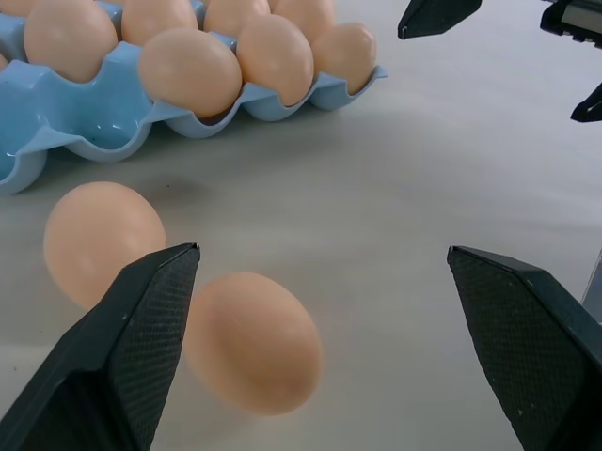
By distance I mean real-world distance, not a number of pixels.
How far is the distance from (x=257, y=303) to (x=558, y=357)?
0.082 meters

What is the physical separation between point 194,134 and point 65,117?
60mm

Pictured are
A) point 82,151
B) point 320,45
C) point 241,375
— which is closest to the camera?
point 241,375

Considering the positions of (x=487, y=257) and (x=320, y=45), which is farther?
(x=320, y=45)

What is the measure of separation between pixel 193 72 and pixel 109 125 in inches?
1.96

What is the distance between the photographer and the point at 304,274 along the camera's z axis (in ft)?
0.520

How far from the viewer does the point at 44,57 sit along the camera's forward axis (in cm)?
17.3

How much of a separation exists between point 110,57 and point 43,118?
0.042 m

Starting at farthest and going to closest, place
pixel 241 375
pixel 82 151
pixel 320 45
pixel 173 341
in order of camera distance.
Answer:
pixel 320 45 → pixel 82 151 → pixel 241 375 → pixel 173 341

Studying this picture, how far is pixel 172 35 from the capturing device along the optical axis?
0.593ft

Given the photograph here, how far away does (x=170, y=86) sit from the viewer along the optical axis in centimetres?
17.6

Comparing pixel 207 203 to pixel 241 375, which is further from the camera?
pixel 207 203

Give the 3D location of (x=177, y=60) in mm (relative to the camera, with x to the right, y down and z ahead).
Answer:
(-59, -80, 176)

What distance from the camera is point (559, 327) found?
0.062 m

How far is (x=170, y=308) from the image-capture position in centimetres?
7.9

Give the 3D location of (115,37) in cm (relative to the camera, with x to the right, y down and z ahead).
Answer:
(-9.8, -10.1, 19.5)

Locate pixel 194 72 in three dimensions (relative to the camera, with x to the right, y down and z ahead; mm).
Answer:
(-51, -74, 177)

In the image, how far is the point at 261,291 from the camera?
0.411ft

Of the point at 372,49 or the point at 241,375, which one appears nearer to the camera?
the point at 241,375

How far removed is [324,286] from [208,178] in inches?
3.29

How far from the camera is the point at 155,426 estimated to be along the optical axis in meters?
0.071

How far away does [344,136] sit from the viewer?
0.231 m

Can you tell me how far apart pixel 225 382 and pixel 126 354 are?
0.191 feet
